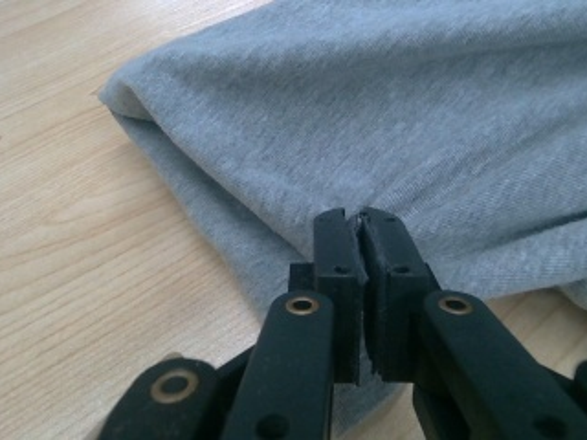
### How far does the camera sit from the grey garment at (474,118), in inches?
Maybe 4.8 in.

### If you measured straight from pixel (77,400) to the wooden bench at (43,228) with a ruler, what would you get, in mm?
Just about 60 mm.

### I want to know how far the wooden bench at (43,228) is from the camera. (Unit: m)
0.137 m, roughly.

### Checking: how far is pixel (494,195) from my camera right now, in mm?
About 101 mm from the camera.

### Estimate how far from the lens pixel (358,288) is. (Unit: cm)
7.6 cm from the camera.

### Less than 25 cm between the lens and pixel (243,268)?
yes

